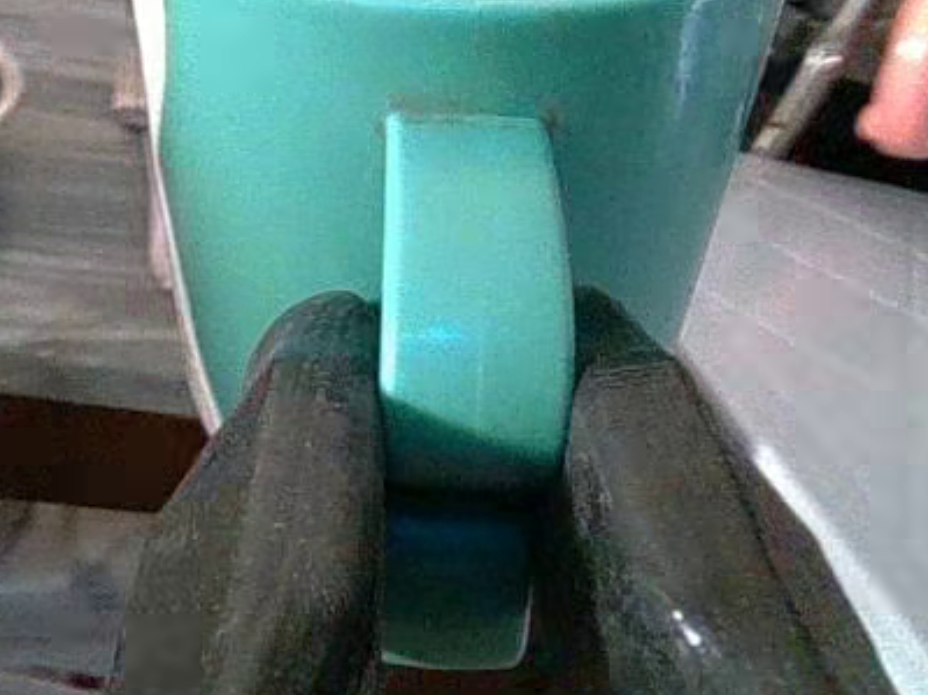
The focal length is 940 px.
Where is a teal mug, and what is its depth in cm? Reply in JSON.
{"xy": [454, 59], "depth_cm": 8.5}
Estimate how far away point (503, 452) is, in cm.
7.1
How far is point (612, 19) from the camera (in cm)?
8.3
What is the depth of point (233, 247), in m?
0.114
